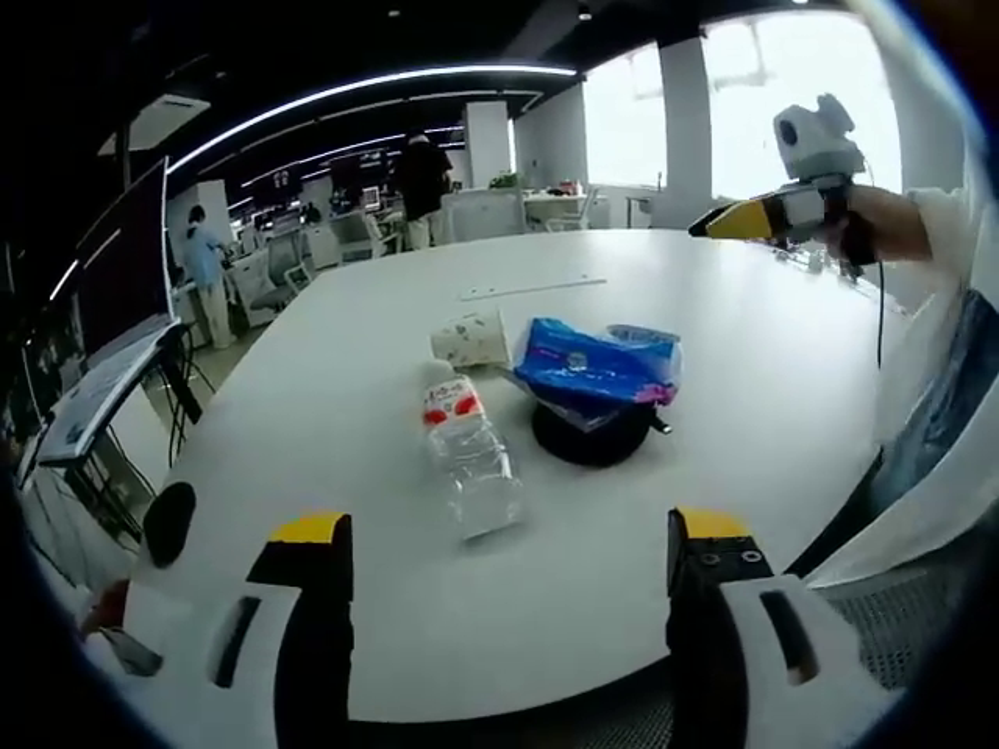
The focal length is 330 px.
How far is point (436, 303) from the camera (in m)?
0.584
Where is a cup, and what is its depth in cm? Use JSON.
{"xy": [473, 339], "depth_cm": 35.1}
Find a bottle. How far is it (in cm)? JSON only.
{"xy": [470, 453], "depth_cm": 21.3}
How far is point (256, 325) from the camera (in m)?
2.721
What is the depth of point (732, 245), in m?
1.003
